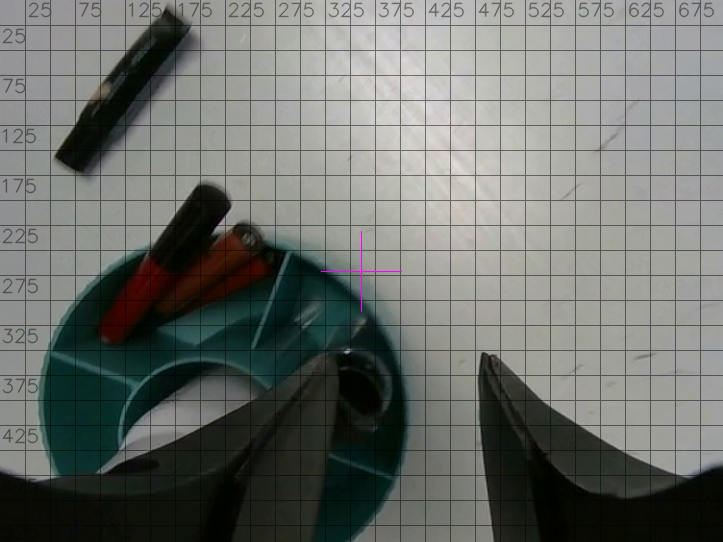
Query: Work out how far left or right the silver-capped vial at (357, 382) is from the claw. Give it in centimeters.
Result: left by 2
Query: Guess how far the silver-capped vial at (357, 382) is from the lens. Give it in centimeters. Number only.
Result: 20
